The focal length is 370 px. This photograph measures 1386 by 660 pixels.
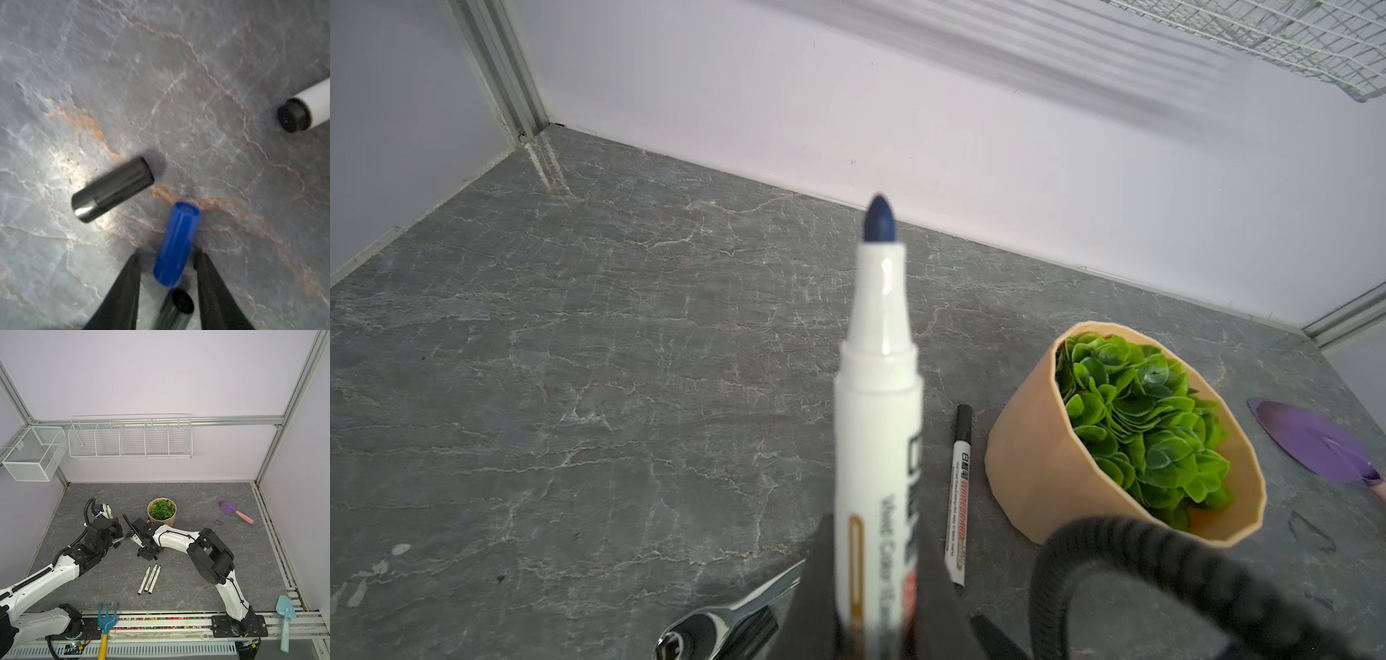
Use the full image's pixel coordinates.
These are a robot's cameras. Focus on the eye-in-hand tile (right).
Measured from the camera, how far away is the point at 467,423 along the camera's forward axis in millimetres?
250

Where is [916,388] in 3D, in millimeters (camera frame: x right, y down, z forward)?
(7, 8, 51)

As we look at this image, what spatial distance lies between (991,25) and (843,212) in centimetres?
23.8

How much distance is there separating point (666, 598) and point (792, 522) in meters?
0.081

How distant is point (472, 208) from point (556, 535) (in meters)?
0.315

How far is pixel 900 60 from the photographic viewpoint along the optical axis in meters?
0.397

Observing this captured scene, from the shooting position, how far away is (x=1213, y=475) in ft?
0.753

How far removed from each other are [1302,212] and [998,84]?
43.1cm

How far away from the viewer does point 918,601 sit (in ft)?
0.197

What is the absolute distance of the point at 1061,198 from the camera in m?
0.483

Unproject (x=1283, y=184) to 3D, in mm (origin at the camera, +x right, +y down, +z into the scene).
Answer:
(510, -159, 452)

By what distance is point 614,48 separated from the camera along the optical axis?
1.335 feet

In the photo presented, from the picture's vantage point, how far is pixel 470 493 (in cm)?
22.9

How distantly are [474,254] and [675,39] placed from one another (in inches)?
10.92

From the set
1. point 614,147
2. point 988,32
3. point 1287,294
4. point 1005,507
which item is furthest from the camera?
point 1287,294

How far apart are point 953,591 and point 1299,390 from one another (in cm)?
70.4

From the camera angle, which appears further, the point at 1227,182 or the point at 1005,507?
the point at 1227,182

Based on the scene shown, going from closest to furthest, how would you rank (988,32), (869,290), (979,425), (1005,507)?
(869,290) < (1005,507) < (979,425) < (988,32)

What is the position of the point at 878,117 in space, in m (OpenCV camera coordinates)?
(0.015, -0.227, 0.437)

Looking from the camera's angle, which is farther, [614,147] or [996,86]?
[614,147]

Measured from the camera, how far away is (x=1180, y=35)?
0.366m

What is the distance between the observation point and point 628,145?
47.0 cm

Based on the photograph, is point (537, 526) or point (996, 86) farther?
point (996, 86)
